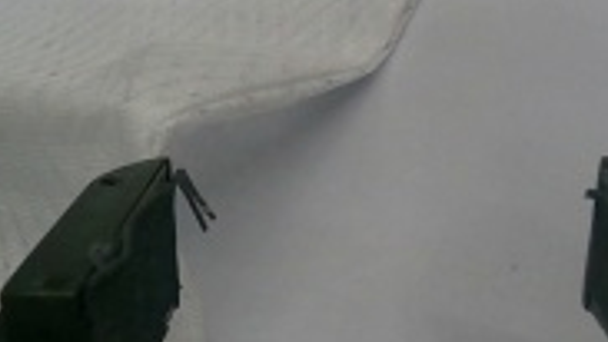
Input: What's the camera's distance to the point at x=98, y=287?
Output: 73 mm
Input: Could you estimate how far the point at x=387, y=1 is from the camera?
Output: 194 mm
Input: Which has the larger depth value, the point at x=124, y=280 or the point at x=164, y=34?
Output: the point at x=164, y=34
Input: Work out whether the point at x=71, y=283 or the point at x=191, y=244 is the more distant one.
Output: the point at x=191, y=244
